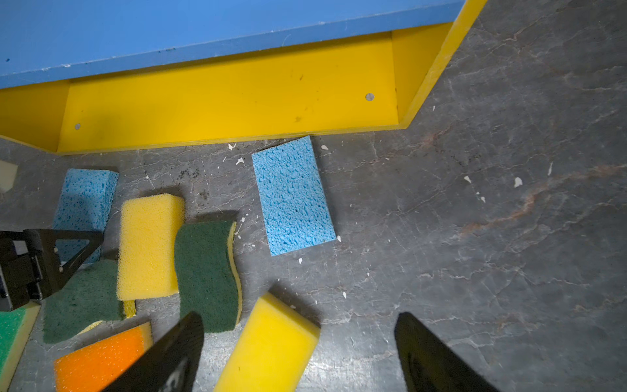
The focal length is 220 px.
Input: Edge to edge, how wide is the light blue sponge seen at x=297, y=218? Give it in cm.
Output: 7.3 cm, roughly.
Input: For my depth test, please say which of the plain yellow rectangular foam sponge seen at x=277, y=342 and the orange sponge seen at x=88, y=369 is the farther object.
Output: the orange sponge
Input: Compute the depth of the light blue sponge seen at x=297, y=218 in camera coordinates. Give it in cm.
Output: Close to 25.0 cm.
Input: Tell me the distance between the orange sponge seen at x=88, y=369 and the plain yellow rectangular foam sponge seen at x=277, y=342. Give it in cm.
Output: approx 23.0 cm
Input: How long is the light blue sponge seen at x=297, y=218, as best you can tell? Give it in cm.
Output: Estimated 11.8 cm.
